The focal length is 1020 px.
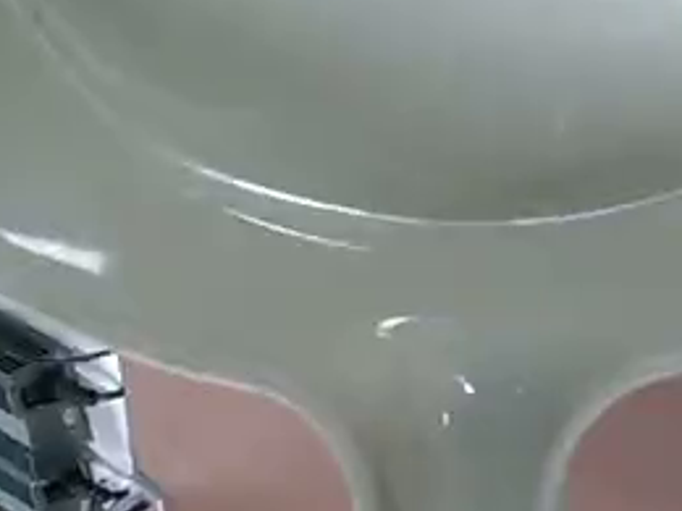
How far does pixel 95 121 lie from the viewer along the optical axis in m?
0.192

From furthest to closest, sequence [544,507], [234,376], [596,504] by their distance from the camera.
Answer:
[596,504] > [234,376] > [544,507]

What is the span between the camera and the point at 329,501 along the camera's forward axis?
2.352ft

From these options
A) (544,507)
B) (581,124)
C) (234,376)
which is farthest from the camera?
(581,124)

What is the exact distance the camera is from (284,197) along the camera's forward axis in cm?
19.1

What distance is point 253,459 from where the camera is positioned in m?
0.761

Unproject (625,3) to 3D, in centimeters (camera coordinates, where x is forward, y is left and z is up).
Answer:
(17.6, -4.9, 4.4)

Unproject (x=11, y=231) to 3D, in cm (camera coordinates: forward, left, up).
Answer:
(16.8, 4.9, 0.3)

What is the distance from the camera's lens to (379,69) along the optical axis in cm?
18.7

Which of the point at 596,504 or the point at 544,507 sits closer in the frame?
the point at 544,507

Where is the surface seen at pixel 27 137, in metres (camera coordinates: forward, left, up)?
(0.183, 0.050, 0.019)

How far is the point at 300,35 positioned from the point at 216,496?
68.0 centimetres

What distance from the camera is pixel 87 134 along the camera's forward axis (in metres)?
0.189

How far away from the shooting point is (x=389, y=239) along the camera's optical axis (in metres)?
0.181

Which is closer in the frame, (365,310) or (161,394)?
(365,310)

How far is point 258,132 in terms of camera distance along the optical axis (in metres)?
0.192

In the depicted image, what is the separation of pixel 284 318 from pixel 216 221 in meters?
0.029

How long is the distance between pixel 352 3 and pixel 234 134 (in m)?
0.031

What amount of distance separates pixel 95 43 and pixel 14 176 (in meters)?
0.033

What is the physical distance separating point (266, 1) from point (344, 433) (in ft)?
0.281

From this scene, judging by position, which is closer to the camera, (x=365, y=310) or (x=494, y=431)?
(x=494, y=431)

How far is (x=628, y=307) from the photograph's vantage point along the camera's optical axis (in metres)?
0.150

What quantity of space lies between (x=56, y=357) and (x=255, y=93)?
0.731m
